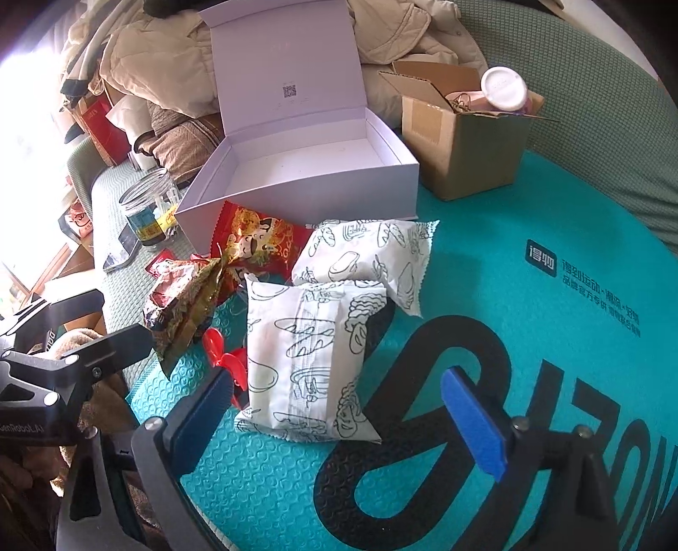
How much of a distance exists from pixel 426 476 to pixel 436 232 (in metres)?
0.200

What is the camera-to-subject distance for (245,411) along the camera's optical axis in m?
0.138

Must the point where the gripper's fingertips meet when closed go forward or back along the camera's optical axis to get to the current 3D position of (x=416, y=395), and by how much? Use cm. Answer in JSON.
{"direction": "forward", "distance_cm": 2.1}

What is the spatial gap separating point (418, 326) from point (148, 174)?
36.5 centimetres

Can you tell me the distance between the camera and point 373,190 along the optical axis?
206mm

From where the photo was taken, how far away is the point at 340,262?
6.37 inches

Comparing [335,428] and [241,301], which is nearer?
[335,428]

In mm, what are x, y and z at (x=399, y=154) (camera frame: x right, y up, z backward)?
(63, 138, -229)

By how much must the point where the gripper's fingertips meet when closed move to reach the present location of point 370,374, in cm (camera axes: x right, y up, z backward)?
(2.1, -1.6, -3.2)

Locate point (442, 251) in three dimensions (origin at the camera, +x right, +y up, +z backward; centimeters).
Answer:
(9.2, 3.6, -21.2)

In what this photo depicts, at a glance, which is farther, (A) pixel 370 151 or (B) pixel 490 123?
(A) pixel 370 151

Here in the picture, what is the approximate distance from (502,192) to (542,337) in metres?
0.195

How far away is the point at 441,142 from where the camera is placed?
20.6cm

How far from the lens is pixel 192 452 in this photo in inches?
2.58

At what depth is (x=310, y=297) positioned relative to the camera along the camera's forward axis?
0.132 meters

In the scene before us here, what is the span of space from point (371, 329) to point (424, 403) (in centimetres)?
6.3

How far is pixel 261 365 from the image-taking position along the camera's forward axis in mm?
128

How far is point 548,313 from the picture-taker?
0.540ft

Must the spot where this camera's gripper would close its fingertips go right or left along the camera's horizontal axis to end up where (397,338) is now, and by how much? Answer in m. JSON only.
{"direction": "right", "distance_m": 0.041}

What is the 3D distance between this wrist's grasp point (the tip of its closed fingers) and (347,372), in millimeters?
8

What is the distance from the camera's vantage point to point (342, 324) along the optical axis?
0.406 feet

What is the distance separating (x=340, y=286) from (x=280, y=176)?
23.9cm

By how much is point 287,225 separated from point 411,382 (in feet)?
0.503

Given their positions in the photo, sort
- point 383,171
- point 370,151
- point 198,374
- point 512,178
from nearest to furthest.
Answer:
point 198,374 < point 383,171 < point 512,178 < point 370,151

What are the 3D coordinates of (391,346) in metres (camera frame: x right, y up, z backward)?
(0.037, -0.036, -0.171)

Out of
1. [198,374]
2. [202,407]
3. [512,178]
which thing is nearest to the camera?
[202,407]

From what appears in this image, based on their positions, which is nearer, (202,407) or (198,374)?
(202,407)
